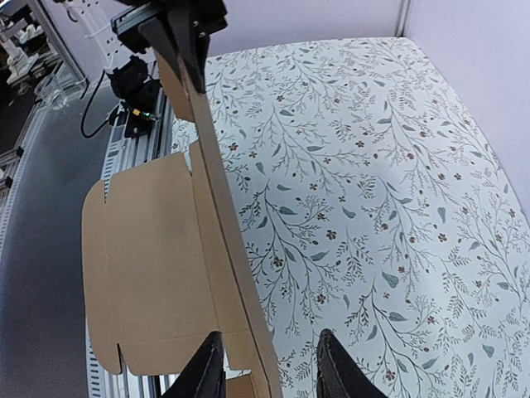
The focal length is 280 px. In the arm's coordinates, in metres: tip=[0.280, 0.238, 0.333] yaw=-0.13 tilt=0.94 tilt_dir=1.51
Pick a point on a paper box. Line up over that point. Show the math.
Paper box: pixel (149, 249)
Where the gripper would land: (289, 341)
Gap right in the picture ≈ -0.229 m
Gap up in the picture ≈ 0.145 m
Picture right, in the arm's axes = (cos(yaw), sin(yaw)) = (cos(-0.13), sin(-0.13)) = (0.992, -0.130)
Picture up, in the arm's axes = (-sin(yaw), cos(yaw)) = (0.130, 0.992)
Move = gap right × picture right + gap up × picture up = -0.229 × (0.992, -0.130) + 0.145 × (0.130, 0.992) = (-0.208, 0.174) m
Target = tip + move = (0.280, 0.238) + (-0.208, 0.174) = (0.072, 0.412) m
Length of the move = √((-0.208)² + 0.174²) = 0.271 m
Already lined up (within 0.02 m)? 0.271 ≥ 0.02, so no
